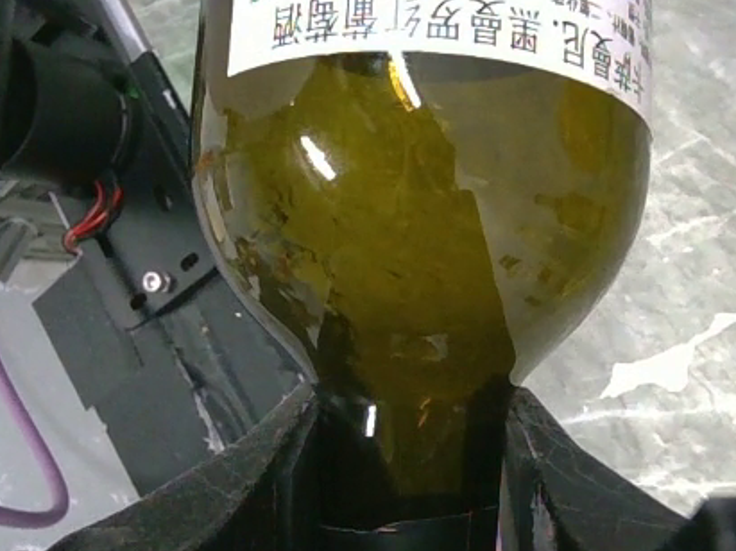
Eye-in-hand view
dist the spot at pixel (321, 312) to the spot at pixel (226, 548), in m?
0.043

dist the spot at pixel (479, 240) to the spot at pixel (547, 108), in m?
0.020

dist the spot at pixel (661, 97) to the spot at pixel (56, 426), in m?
0.334

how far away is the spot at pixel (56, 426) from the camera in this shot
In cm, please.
41.6

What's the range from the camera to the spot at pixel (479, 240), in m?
0.104

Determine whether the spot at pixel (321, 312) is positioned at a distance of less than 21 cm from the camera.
yes

